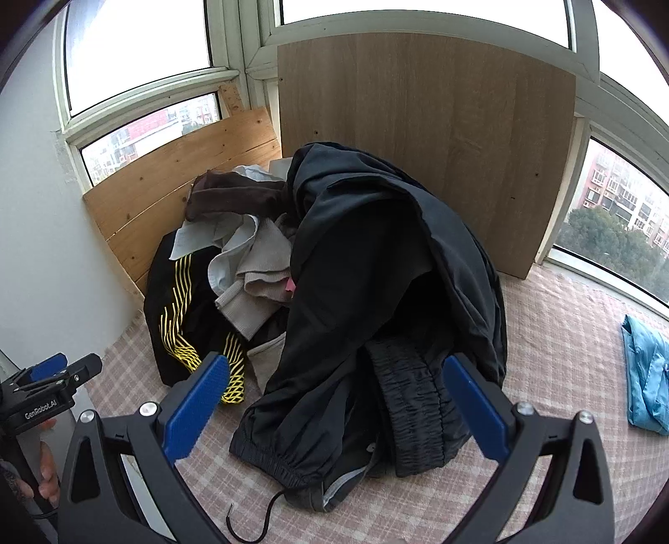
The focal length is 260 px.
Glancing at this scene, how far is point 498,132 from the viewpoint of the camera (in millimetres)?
314

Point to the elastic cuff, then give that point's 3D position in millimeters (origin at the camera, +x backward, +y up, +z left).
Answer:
[267,455], at (-242, -207, 80)

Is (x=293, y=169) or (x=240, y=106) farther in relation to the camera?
(x=240, y=106)

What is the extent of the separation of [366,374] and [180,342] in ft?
0.789

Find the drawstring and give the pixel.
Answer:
[266, 523]

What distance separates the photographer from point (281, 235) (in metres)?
0.352

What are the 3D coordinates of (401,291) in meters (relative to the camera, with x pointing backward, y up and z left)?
(-0.228, -0.012, -0.060)

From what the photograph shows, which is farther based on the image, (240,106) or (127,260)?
(240,106)

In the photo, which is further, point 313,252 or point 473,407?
point 313,252

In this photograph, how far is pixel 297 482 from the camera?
8.11 inches

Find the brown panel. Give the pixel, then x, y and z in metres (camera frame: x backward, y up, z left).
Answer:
(426, 138), at (-0.384, 0.245, -0.159)

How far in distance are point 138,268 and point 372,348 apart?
16.46 inches

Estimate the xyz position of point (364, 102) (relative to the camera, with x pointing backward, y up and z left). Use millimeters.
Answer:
(-391, 321, -53)

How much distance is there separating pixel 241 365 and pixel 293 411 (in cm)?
10.9

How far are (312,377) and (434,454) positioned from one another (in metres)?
0.154

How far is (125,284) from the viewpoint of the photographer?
386 millimetres

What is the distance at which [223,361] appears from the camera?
0.106 metres

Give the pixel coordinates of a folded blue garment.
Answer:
(645, 376)

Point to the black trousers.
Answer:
[388,314]

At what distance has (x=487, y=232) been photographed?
16.79 inches

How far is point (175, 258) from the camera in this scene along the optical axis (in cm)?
34.7

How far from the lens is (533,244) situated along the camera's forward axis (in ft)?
1.266

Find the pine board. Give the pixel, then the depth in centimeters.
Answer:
(178,193), 41.0 centimeters
